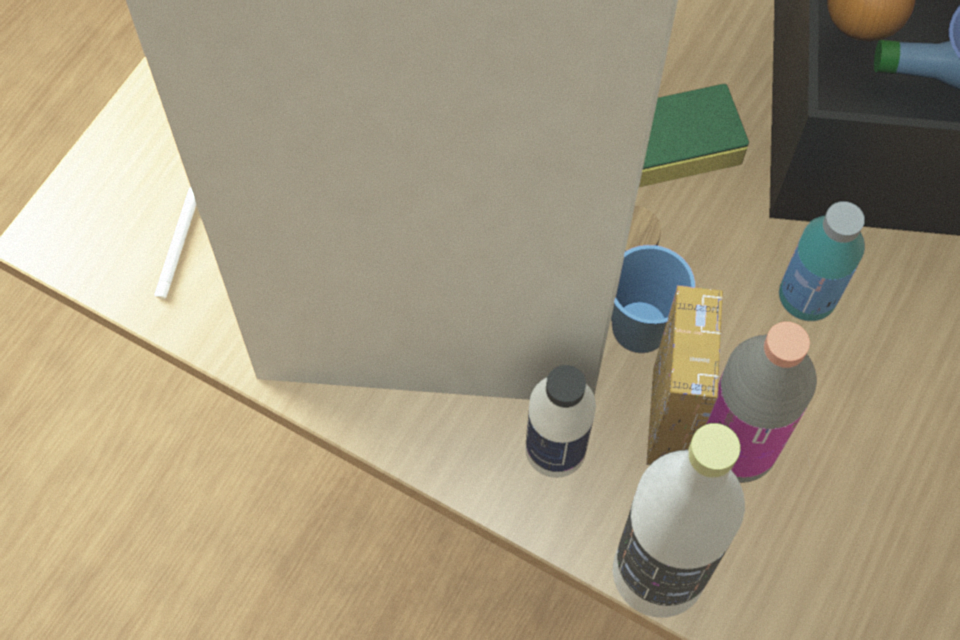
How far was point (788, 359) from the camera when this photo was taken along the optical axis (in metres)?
1.040

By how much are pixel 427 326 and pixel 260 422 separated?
0.800 m

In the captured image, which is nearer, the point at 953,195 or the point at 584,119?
the point at 584,119

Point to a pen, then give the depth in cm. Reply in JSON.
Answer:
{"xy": [176, 247], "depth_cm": 130.6}

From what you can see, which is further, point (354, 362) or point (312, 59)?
point (354, 362)

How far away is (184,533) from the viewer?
182.6 cm

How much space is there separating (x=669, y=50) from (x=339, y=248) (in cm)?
51.7

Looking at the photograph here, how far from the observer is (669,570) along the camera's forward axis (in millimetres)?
1055

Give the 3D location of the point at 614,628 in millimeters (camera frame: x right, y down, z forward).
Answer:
(163, 374, 1781)

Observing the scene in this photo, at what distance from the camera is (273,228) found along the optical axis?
1.007m

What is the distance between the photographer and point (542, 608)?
1791 millimetres

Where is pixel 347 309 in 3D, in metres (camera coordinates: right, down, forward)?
(-0.101, -0.008, 1.119)

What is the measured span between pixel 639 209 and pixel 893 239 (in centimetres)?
24.6

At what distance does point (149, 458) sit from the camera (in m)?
1.867

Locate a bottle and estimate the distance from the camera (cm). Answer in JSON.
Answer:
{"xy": [765, 396], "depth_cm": 108.0}

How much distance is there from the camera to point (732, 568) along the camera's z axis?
119.8cm

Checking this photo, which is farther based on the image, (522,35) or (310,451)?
(310,451)

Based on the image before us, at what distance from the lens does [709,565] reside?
105.2cm

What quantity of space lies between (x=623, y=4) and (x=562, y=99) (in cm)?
9.5
